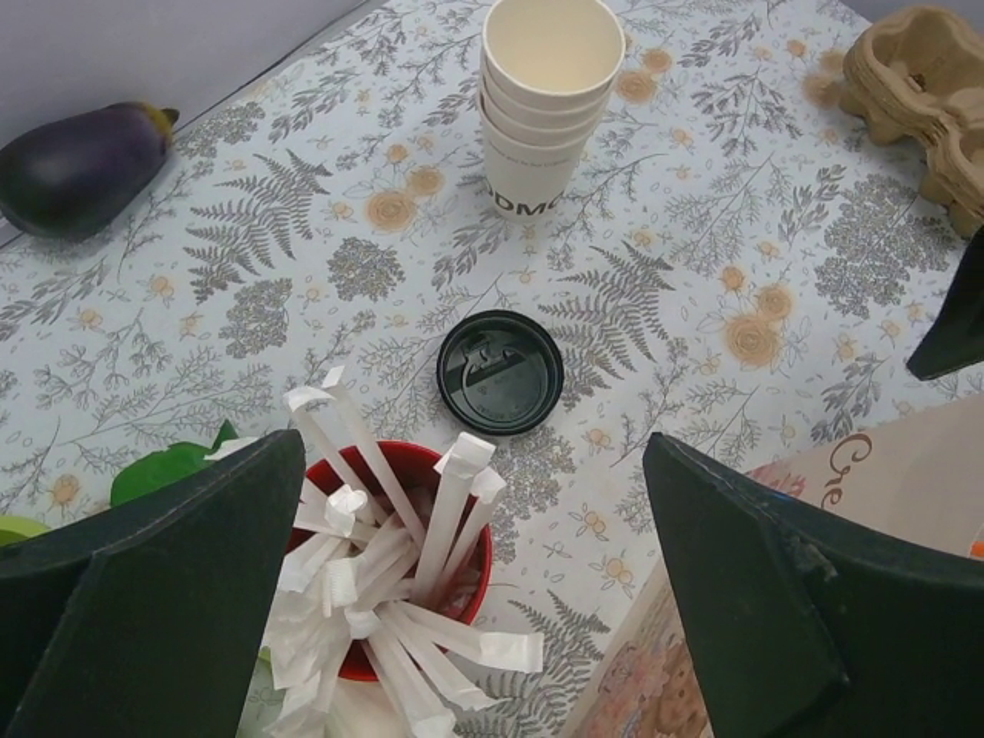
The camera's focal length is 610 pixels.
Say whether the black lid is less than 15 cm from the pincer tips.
No.

